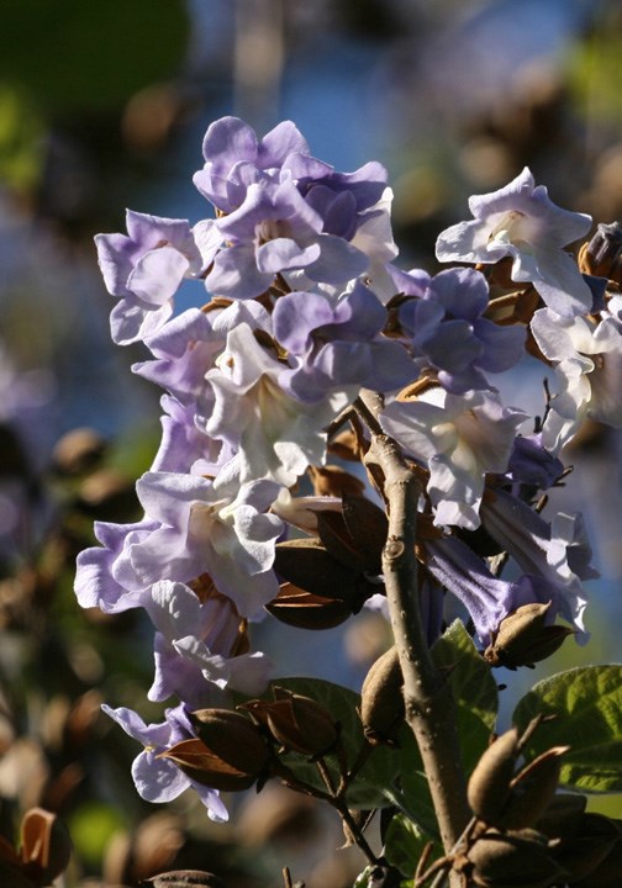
What distance separates the purple flower at (264, 413) from the camera? 27.1 in.
What's the camera depth reading for the flower cluster at (309, 384)? 26.7 in.
The spot at (128, 255) is how far from the camera? 30.0 in.
Please report the distance between the lens and the twig at (411, 632). 25.4 in.
Depth to the seed capsule at (383, 699), please. 26.9 in.
Next, the distance between the trumpet-shaped flower at (525, 241) and the brown seed pod at (296, 722). 7.3 in.
What's the depth to the trumpet-shaped flower at (525, 241)? 29.3 in.
How far away does the brown seed pod at (296, 722) sit from the point where this was shot? 27.2 in.
